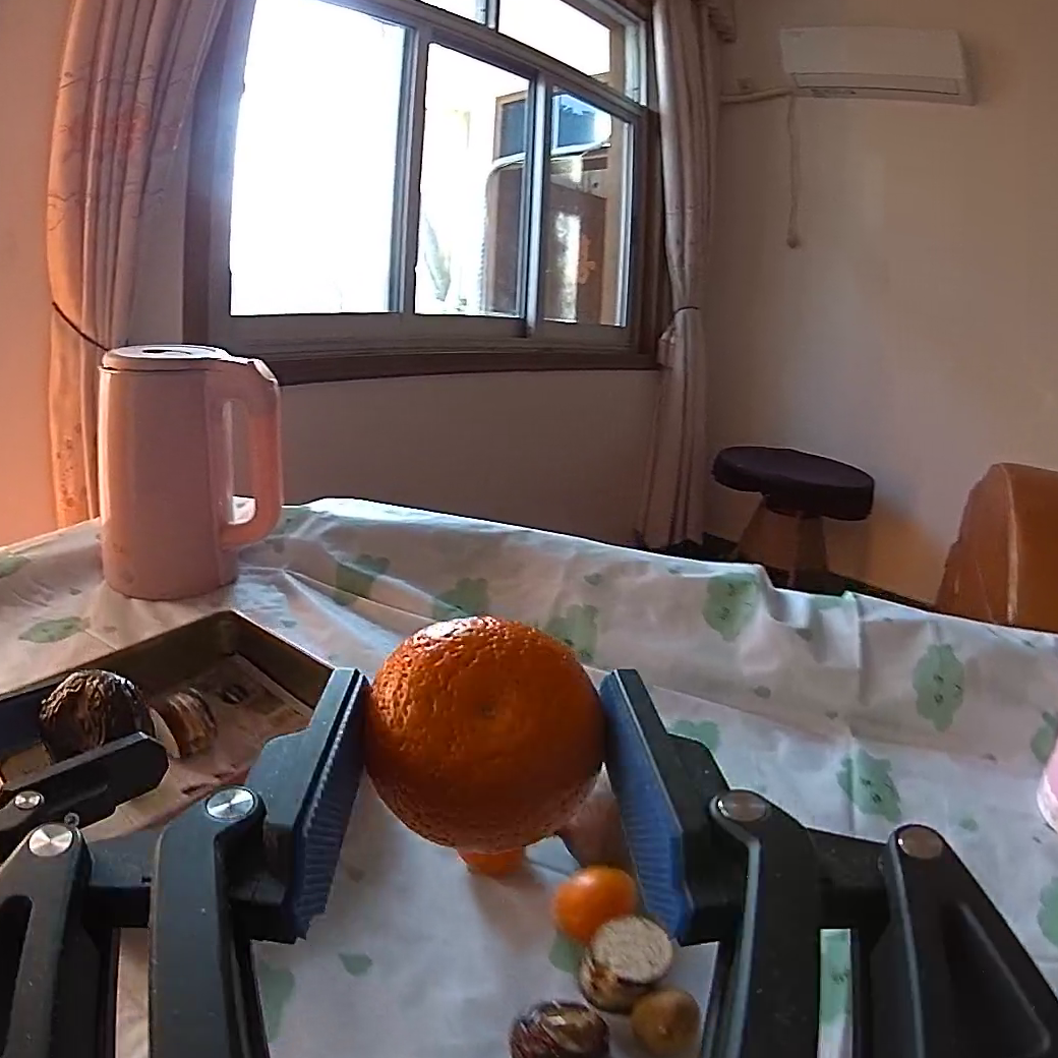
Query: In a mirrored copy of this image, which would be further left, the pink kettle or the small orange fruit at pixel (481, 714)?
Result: the small orange fruit
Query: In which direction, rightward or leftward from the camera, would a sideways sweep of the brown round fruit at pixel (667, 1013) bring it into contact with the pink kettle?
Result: leftward
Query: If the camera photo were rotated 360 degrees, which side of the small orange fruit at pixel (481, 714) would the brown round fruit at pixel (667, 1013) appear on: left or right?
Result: right
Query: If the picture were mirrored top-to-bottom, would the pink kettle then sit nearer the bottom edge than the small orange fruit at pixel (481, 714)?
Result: yes
